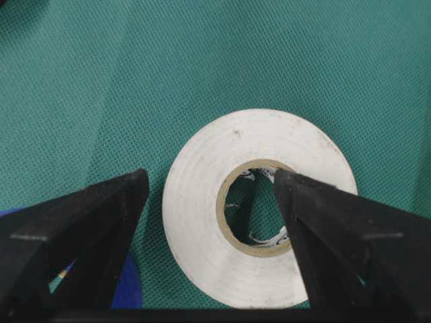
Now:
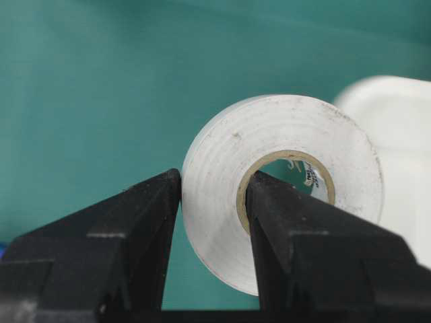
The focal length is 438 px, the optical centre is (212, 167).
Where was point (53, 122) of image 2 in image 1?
[161, 64]
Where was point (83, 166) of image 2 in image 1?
[191, 124]
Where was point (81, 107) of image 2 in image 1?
[197, 51]
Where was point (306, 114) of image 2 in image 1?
moved
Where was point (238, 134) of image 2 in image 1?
moved
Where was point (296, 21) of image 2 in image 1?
out of view
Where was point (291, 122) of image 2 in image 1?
moved
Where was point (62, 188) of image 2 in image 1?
[163, 148]
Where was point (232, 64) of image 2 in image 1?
[383, 26]
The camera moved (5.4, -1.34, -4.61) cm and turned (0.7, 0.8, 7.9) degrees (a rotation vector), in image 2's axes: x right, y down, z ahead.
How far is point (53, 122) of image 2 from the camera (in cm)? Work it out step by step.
Same point in image 1: (161, 64)
Lens distortion: small
Corrected for the turn = (161, 64) rotated by (-0.7, -0.8, -7.9) degrees = (142, 78)
Shift in x = 142 - 53 = 89 px
Pixels from centre = 142 - 212 = -70 px
Depth = (focal length * move right - pixels from centre * move ahead) / shift = (438 * 5.4 - (-70) * (-4.61)) / 89 = (2365.2 - 322.7) / 89 = 2042.5 / 89 = 22.9 cm
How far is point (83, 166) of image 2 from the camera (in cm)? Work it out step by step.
Same point in image 1: (191, 124)
Lens distortion: small
Corrected for the turn = (191, 124) rotated by (-0.7, -0.8, -7.9) degrees = (180, 133)
Shift in x = 180 - 83 = 97 px
Pixels from centre = 180 - 212 = -32 px
Depth = (focal length * move right - pixels from centre * move ahead) / shift = (438 * 5.4 - (-32) * (-4.61)) / 97 = (2365.2 - 147.52) / 97 = 2217.68 / 97 = 22.9 cm
